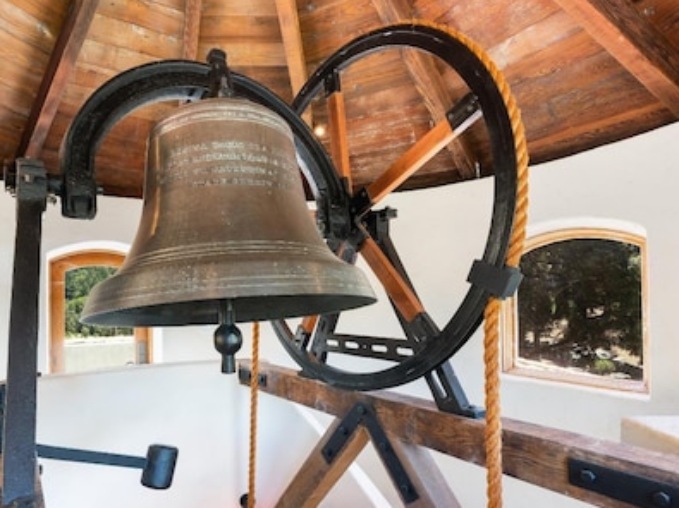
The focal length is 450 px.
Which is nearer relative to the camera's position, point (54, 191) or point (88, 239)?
point (54, 191)

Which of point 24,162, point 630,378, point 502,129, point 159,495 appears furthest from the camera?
point 630,378

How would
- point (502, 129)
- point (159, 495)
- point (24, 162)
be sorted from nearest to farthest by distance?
1. point (24, 162)
2. point (502, 129)
3. point (159, 495)

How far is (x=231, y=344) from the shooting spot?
0.72 meters

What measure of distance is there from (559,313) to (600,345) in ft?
0.79

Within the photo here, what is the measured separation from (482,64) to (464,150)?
180 centimetres

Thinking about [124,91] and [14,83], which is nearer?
[124,91]

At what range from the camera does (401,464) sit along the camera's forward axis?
4.00 ft

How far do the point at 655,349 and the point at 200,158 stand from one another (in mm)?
2034

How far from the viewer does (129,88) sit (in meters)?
1.02

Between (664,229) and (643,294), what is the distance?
313mm

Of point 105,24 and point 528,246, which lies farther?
point 528,246

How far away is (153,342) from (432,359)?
2412 millimetres

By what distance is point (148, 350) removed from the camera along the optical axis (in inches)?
117

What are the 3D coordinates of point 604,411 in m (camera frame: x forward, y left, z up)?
(2.18, -1.13, -0.71)

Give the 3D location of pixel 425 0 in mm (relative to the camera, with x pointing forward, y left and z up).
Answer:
(2276, -357, 1147)

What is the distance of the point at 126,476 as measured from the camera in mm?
1802

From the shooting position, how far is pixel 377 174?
123 inches

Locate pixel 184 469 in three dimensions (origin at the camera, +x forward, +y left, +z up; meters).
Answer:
(1.98, 0.74, -1.03)

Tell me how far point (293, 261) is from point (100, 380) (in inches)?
56.7

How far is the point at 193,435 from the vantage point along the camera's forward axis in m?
2.01

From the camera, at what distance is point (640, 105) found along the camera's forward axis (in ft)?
7.73

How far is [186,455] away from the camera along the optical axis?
1.98 metres
